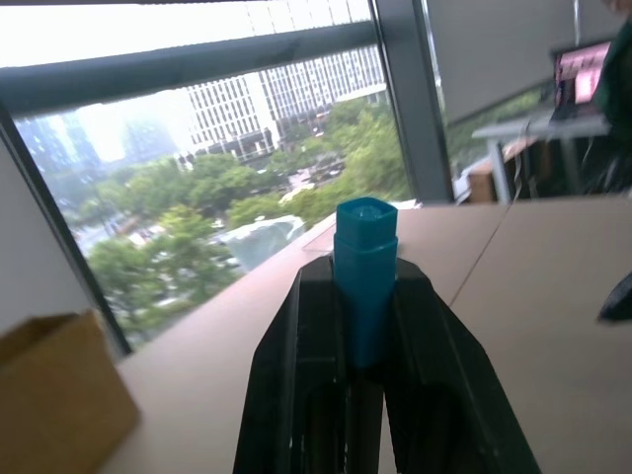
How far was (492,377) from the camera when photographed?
61 millimetres

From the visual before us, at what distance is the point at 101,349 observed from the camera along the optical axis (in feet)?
1.27

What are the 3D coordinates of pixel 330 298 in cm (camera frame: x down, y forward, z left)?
(1.1, 7.3, -0.3)

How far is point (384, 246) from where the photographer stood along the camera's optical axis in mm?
70

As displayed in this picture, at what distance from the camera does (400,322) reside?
0.07 metres

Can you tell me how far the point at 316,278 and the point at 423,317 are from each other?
0.072ft

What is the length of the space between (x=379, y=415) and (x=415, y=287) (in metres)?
0.03

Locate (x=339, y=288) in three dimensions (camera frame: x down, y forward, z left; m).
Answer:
(0.009, 0.075, -0.004)

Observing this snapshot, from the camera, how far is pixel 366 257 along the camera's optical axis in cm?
6.9

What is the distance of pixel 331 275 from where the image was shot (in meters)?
0.08

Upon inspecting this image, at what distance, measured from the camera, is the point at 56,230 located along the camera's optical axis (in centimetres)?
69.5

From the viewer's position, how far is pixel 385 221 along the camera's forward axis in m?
0.07

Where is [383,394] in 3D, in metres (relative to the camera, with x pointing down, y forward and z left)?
(0.031, 0.078, -0.013)

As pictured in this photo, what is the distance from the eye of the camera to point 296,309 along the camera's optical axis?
71mm
